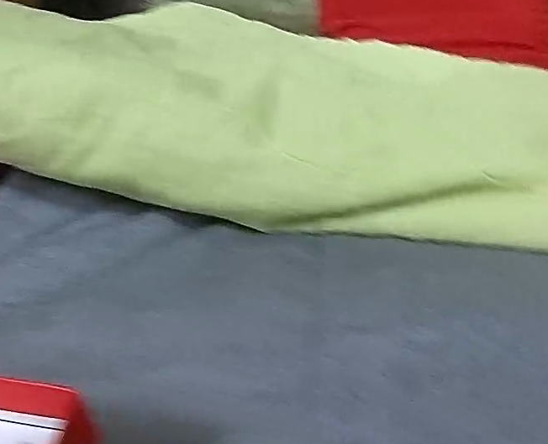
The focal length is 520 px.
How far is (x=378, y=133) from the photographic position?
36.6cm

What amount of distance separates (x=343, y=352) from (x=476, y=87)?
0.953 ft

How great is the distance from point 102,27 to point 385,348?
392 mm

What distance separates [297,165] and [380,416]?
7.24 inches

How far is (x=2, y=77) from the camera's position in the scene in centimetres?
33.8

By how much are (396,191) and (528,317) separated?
4.92 inches

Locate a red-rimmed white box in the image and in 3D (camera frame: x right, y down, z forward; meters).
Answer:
[74,432], at (-0.077, 0.076, 0.173)

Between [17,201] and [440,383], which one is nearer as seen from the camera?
[440,383]

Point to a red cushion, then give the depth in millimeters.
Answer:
(434, 3), 766 millimeters

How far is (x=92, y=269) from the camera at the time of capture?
13.05 inches

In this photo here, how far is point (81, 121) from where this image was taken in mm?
345

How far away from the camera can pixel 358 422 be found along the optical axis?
0.214 metres

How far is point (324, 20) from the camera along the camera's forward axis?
83.7 cm

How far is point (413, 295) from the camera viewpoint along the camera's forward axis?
0.967ft

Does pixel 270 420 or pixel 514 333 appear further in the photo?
pixel 514 333

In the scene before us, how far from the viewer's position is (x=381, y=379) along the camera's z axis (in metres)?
0.235

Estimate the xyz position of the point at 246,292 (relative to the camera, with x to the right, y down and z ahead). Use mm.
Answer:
(-16, 41, 303)

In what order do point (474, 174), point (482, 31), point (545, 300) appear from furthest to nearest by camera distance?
1. point (482, 31)
2. point (474, 174)
3. point (545, 300)

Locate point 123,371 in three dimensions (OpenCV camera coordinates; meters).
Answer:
(-0.078, 0.074, 0.248)
